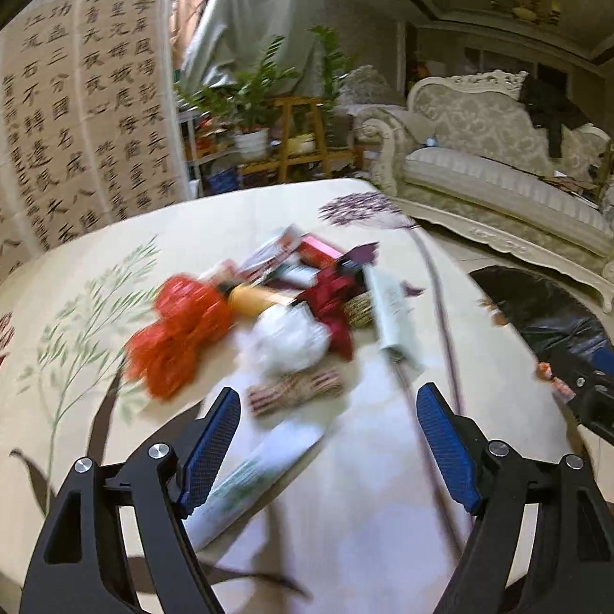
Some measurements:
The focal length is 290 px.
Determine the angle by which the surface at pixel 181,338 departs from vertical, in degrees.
34

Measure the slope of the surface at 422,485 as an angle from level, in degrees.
0

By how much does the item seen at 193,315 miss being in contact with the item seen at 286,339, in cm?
3.5

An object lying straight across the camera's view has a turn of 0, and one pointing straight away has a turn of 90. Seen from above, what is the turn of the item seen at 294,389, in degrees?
14

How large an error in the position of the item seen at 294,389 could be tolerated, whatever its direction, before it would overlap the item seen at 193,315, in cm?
4.2

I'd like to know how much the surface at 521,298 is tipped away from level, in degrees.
68

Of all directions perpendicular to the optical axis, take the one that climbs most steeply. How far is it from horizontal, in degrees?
48

